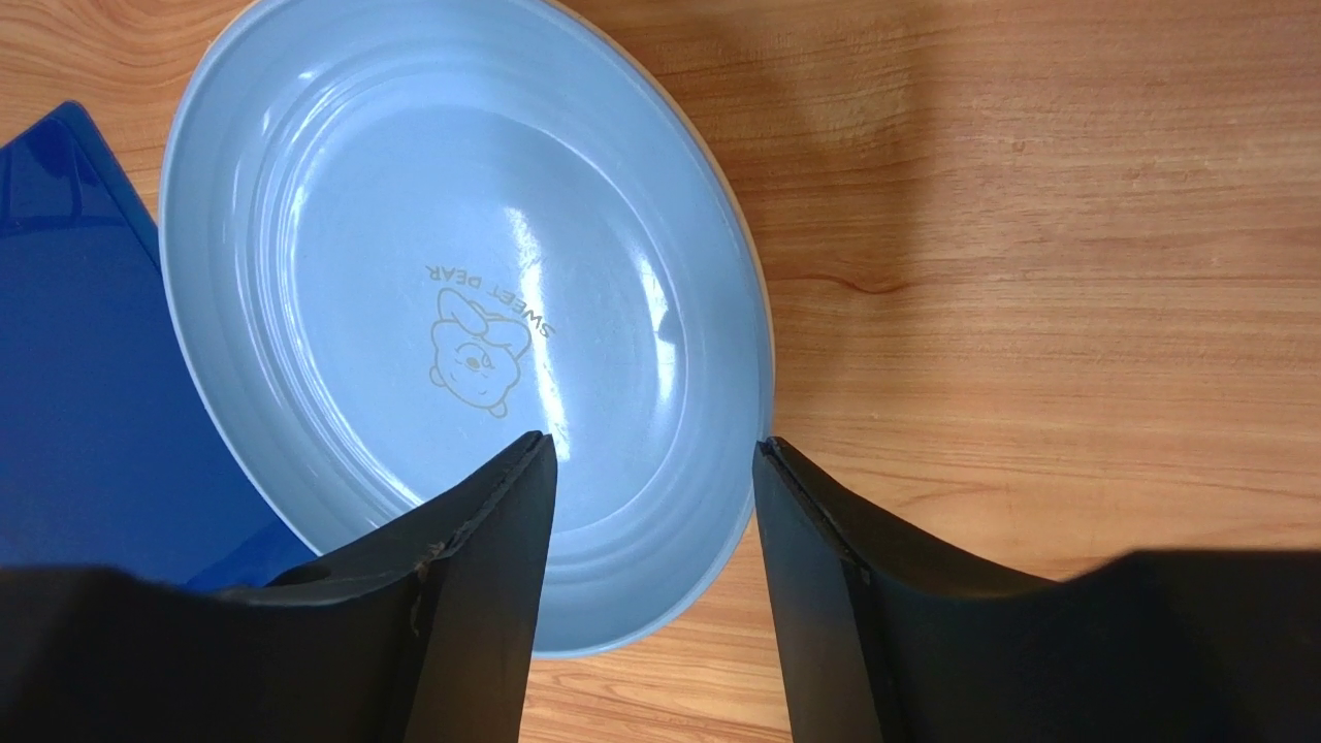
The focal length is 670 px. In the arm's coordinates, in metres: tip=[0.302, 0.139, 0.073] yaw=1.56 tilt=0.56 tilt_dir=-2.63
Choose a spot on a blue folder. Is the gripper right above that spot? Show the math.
Blue folder: at (77, 387)
Going straight down, the gripper lands at: (689, 385)
Offset right in the picture ≈ -0.294 m
Offset up in the picture ≈ -0.046 m
Picture right, in the arm's axes = (cos(yaw), sin(yaw)) = (cos(1.56), sin(1.56)) = (0.011, 1.000)
Picture up, in the arm's axes = (-sin(yaw), cos(yaw)) = (-1.000, 0.011)
Move = offset right × picture right + offset up × picture up = -0.294 × (0.011, 1.000) + (-0.046) × (-1.000, 0.011) = (0.043, -0.295) m
Target = tip + move = (0.302, 0.139) + (0.043, -0.295) = (0.345, -0.156) m
Length of the move = √(0.043² + (-0.295)²) = 0.298 m
Lined up (within 0.02 m)? 0.298 ≥ 0.02, so no
